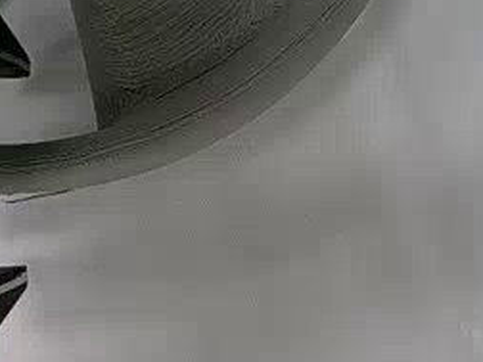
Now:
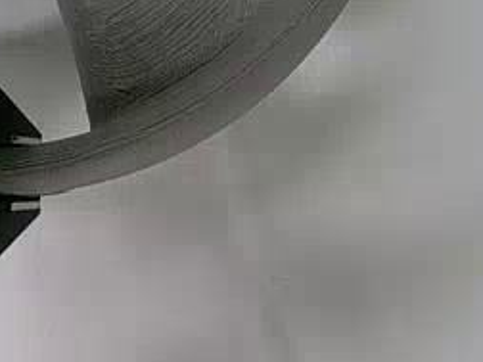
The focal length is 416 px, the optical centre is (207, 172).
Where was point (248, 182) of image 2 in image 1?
[432, 169]
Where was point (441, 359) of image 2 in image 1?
out of view
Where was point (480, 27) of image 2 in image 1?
out of view
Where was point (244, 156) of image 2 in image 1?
[425, 127]
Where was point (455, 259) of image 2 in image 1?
out of view
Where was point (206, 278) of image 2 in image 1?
[369, 315]
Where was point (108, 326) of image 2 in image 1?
out of view
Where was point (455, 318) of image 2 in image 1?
out of view
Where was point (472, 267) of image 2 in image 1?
out of view
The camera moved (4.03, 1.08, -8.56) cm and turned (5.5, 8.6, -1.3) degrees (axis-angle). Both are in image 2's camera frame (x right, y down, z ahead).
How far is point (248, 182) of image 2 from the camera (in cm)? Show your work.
In image 1: (432, 169)
Lens distortion: small
Without the rotation = (432, 169) rotated by (-5.5, -8.6, 1.3) degrees = (357, 212)
Shift in x = 357 - 248 = 109 px
Pixels from centre = 357 - 207 = 150 px
Depth = (focal length × move right - pixels from centre × move ahead) / shift = (416 × 4.03 - 150 × (-8.56)) / 109 = (1676.48 - (-1284)) / 109 = 2960.48 / 109 = 27.2 cm
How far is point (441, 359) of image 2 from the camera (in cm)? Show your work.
In image 1: out of view, so can't triangulate
Depth ≈ 26.7 cm
